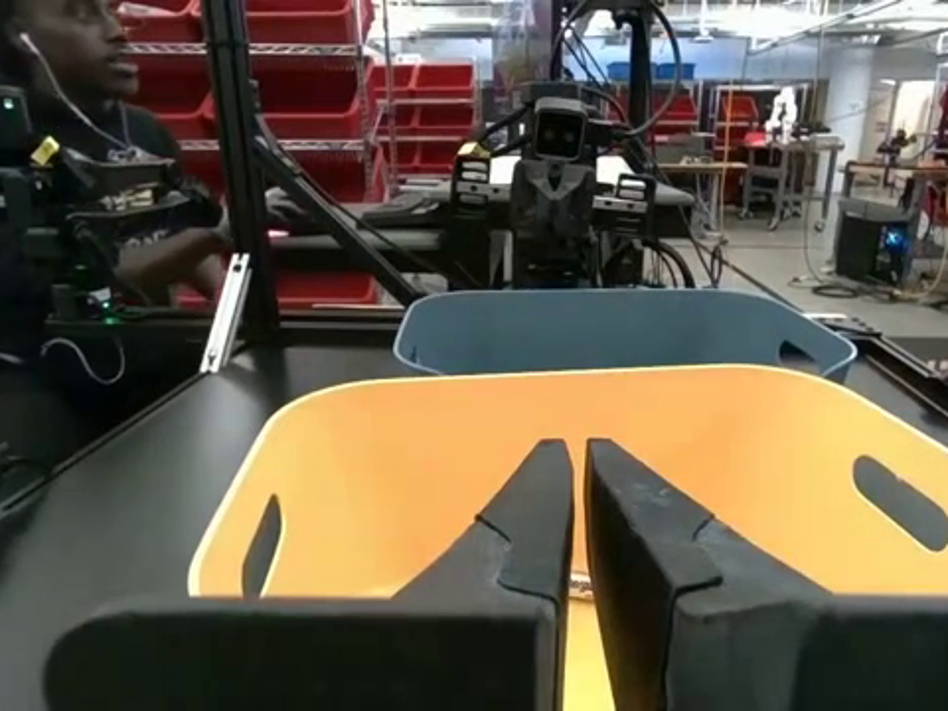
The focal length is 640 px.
What side-to-side motion aligns the claw with the blue bin @ x=577, y=328 (cm)?
Answer:
4.5 cm right.
how far ahead of the gripper tips is the blue bin @ x=577, y=328 along its axis
Answer in cm.
Answer:
39.7 cm.
